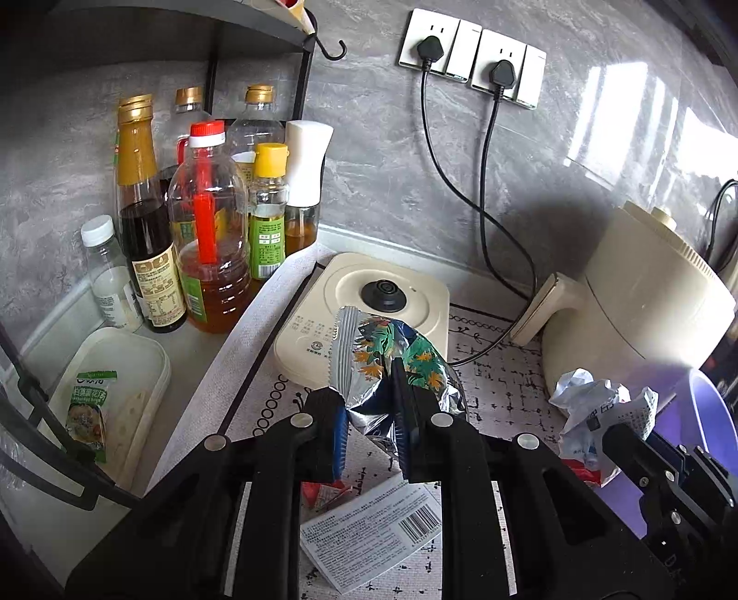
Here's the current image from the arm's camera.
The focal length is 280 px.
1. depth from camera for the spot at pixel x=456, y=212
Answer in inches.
Approximately 14.4 in.
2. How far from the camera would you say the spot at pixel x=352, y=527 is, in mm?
Approximately 149 mm.
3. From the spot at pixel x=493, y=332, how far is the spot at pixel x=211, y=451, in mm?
Approximately 394 mm.
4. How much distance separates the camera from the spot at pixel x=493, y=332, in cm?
Approximately 38.3 cm.
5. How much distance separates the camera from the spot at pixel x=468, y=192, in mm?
Approximately 344 mm.
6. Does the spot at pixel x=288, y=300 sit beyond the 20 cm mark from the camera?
Yes.
